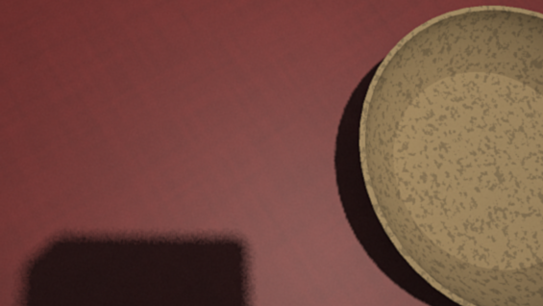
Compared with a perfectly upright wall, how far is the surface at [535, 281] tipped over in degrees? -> 44
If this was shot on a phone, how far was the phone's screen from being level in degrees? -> 15
